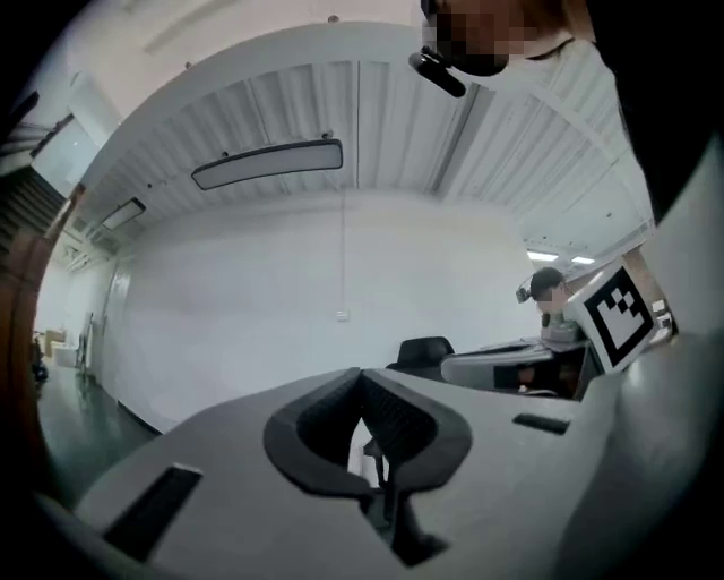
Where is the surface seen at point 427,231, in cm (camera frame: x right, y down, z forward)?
(62.5, -52.0, 150.7)

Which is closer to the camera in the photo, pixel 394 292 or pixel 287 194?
pixel 394 292

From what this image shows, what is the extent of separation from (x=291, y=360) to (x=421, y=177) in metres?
2.096

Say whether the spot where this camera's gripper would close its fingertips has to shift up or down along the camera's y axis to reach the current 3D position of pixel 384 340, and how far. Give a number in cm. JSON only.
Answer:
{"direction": "down", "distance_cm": 31.9}

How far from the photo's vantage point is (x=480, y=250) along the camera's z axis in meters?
1.461

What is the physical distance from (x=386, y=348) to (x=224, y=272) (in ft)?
5.037

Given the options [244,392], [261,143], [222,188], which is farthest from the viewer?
[222,188]

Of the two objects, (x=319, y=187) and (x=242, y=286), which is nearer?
(x=242, y=286)

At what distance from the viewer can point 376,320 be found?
119.6 centimetres

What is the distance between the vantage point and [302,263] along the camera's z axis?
4.428ft

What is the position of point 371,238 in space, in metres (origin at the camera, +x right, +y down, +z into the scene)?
(0.095, -0.421, 1.451)

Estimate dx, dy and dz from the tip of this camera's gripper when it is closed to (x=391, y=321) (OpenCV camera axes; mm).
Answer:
(216, 193, 1085)

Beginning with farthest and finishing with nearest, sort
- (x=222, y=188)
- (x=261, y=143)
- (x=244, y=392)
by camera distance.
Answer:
(x=222, y=188), (x=261, y=143), (x=244, y=392)

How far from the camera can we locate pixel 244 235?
1.460 metres

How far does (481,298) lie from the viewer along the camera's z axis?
1.279m

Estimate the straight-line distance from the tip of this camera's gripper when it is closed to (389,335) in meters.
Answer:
1.104

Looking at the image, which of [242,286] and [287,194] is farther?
[287,194]

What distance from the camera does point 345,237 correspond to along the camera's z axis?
1447mm

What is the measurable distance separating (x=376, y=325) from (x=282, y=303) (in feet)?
2.370

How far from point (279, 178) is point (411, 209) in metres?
1.377

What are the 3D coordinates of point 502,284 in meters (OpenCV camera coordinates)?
(1.337, -0.017, 1.333)

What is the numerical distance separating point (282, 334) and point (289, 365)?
22.2cm

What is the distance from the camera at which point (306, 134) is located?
1096 mm

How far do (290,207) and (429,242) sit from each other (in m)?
1.407

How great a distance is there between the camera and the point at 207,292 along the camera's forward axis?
1.241m

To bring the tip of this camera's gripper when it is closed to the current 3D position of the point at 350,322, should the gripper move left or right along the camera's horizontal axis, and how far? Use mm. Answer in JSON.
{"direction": "left", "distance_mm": 83}

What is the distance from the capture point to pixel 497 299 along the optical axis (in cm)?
127.6
